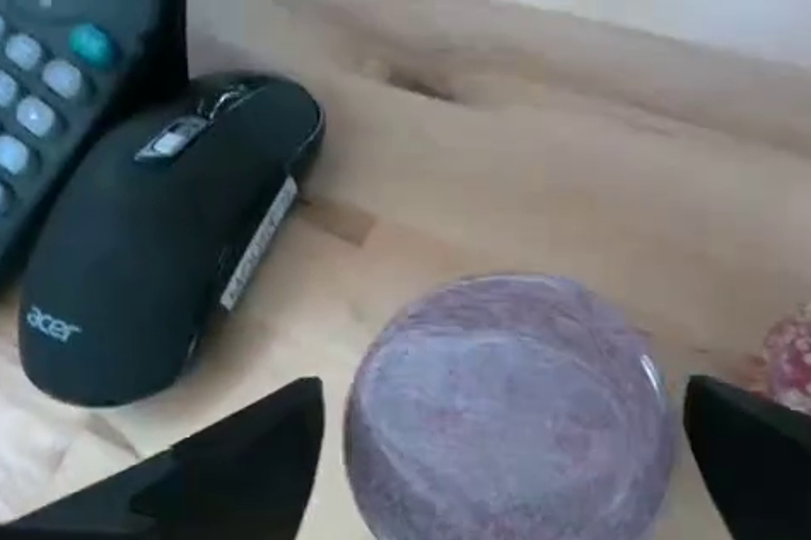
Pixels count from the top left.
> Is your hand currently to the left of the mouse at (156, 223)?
No
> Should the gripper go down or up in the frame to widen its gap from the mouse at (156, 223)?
Down
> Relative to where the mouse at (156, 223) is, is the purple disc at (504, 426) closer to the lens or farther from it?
Closer
